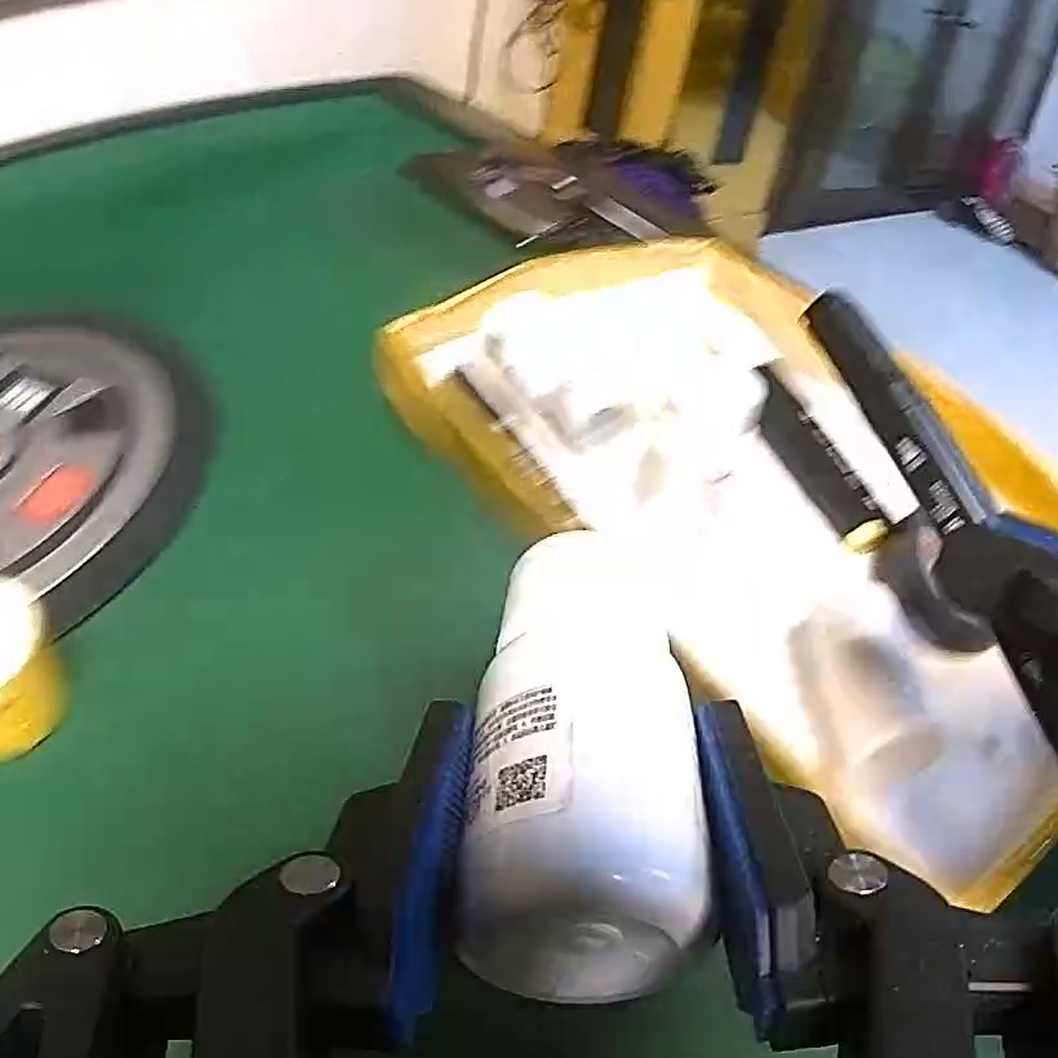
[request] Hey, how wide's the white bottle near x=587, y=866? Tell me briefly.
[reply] It measures about 0.029 meters.
